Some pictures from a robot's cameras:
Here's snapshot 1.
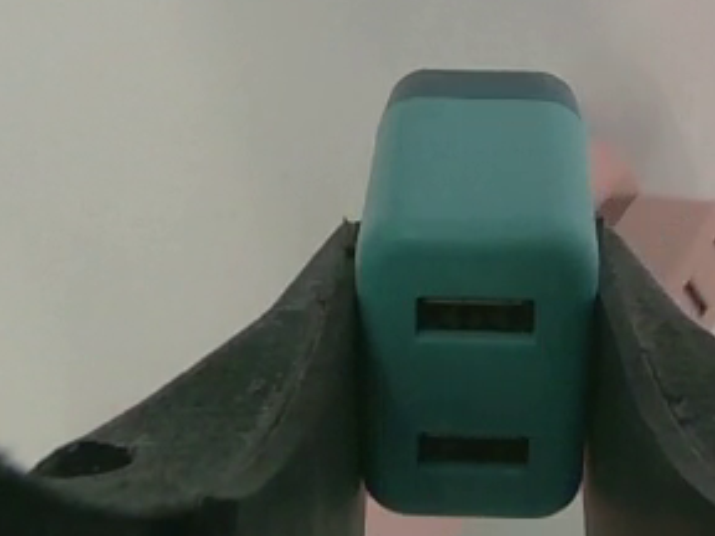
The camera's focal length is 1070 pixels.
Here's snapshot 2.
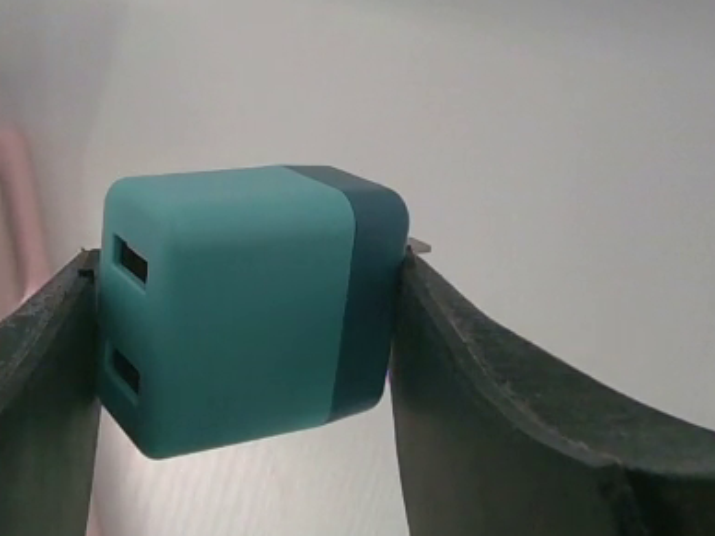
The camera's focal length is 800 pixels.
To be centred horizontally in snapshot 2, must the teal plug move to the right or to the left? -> Right.
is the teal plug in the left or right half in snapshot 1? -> Right.
